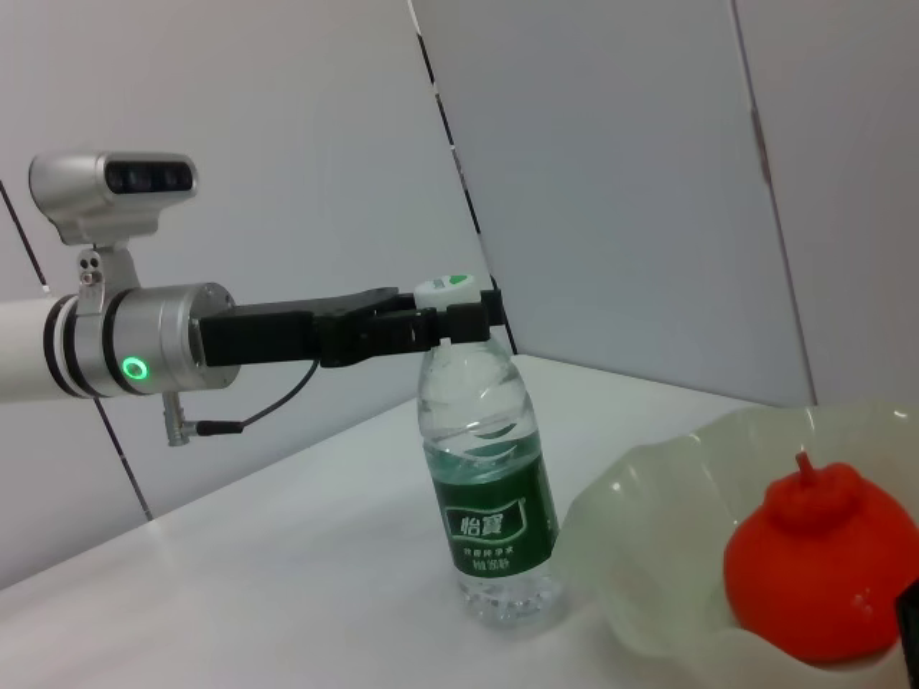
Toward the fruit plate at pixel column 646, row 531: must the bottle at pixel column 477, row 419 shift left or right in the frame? right
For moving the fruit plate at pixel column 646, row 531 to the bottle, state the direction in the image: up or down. up
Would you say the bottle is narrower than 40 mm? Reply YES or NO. NO
